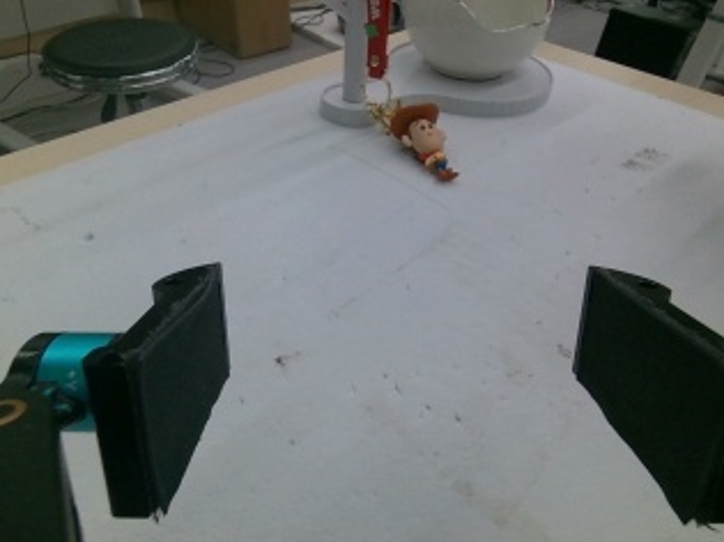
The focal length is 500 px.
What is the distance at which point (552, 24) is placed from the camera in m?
2.874

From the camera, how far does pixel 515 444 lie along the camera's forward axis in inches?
8.70

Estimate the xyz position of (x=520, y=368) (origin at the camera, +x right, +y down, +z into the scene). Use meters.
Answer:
(0.080, 0.049, 0.252)

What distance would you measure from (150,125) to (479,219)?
30.2 cm

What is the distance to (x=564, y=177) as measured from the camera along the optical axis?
0.386m

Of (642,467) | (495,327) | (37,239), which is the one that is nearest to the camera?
(642,467)

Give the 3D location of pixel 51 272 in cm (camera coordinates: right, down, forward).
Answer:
(-17.7, 0.1, 28.0)

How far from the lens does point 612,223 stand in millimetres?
347

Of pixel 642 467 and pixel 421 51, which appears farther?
pixel 421 51

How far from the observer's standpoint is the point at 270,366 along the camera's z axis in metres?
0.243

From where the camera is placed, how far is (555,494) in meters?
0.205

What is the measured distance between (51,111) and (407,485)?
6.498 ft

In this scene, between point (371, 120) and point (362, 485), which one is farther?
point (371, 120)

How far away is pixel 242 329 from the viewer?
258 millimetres

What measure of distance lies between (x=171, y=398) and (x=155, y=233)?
10.16 inches

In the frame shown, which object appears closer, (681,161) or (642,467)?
(642,467)

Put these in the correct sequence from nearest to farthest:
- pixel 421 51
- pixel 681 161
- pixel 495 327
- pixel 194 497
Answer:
pixel 194 497 < pixel 495 327 < pixel 681 161 < pixel 421 51

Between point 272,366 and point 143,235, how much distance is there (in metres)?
0.132

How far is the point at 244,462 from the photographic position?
0.678ft

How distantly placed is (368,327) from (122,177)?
0.710 feet

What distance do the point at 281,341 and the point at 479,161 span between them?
0.230 meters

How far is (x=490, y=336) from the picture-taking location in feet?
0.870

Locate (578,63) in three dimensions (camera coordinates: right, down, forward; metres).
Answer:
(0.265, -0.256, 0.614)
